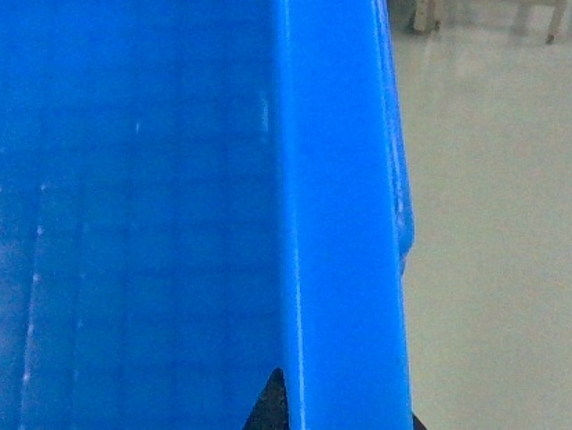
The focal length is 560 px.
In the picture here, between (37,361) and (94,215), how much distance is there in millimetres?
67

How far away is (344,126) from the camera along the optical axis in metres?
0.082

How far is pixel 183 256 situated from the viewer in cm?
23.5

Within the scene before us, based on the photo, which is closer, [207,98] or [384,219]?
[384,219]

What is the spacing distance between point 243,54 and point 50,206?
0.113 meters

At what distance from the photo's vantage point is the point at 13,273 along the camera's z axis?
0.238 metres

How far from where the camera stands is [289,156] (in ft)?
0.265

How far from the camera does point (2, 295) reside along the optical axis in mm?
235

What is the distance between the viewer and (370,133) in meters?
0.081

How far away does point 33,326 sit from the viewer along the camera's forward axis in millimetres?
229

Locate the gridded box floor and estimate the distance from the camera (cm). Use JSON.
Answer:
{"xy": [33, 297], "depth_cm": 23.4}

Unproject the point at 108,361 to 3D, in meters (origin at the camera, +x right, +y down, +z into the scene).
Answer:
(-0.073, 0.060, 0.222)

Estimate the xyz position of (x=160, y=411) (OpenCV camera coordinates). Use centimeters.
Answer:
(-5.0, 7.8, 21.4)

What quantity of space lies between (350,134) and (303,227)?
0.016 meters

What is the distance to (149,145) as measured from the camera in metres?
0.253

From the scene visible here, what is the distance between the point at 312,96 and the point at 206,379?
0.163 metres

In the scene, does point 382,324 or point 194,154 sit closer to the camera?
point 382,324
